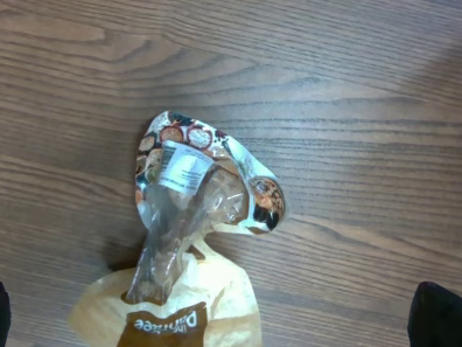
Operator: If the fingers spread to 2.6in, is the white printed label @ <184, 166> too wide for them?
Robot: Nope
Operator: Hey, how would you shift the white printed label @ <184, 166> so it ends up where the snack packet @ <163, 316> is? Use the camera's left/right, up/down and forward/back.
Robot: Left by 0.6in, down by 4.5in and back by 0.1in
